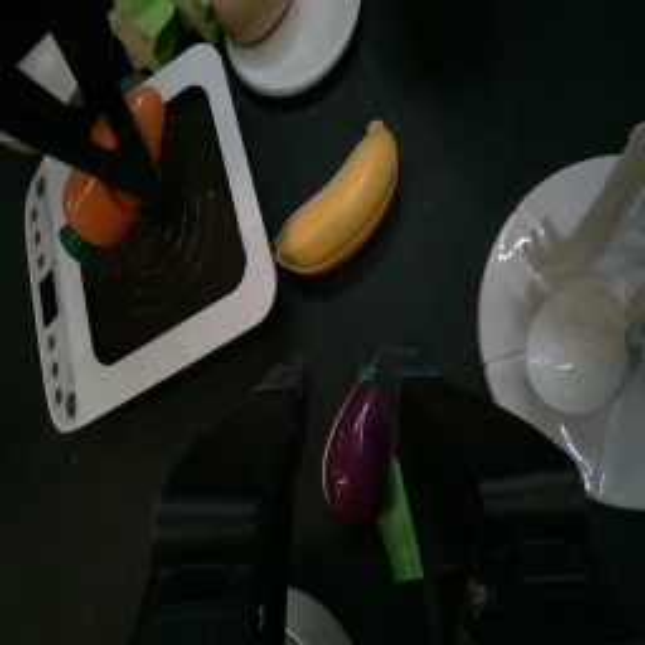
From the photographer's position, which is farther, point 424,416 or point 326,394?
point 326,394

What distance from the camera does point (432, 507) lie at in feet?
0.260

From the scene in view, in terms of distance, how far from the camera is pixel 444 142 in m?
0.258

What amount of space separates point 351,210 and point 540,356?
11.8 cm

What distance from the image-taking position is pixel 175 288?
0.263m

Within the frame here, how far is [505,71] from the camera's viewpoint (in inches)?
10.08

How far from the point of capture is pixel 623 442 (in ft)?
0.659

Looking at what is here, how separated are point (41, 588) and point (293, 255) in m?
0.257

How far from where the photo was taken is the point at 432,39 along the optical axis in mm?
272

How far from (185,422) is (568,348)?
0.231 meters

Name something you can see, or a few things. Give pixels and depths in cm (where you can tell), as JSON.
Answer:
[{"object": "stove", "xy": [187, 316], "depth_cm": 25.8}, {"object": "carrot", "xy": [99, 210]}, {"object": "banana", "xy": [341, 197], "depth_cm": 23.9}, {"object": "white plate", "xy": [512, 396], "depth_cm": 21.8}, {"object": "purple eggplant", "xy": [359, 449], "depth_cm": 20.8}]

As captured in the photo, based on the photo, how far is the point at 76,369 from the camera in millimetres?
270

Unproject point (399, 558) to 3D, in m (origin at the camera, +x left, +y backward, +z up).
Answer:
(-0.040, -0.212, -0.096)

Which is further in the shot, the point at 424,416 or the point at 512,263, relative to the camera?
the point at 512,263

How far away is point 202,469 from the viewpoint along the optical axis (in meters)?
0.062

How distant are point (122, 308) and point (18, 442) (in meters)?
0.130

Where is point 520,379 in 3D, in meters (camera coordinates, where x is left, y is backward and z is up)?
(-0.109, -0.219, -0.024)

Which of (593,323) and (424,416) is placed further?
(593,323)
